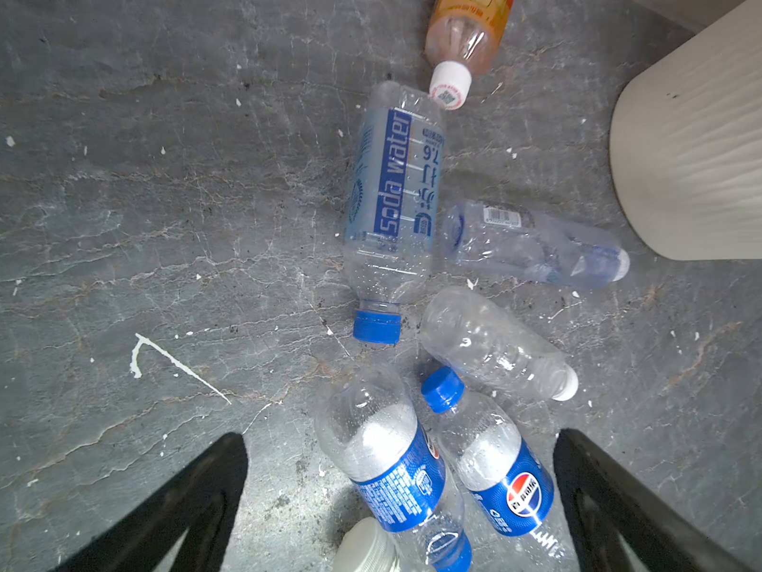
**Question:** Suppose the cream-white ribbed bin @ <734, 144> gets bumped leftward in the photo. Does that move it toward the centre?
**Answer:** yes

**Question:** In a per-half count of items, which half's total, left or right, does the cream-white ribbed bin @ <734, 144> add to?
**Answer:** right

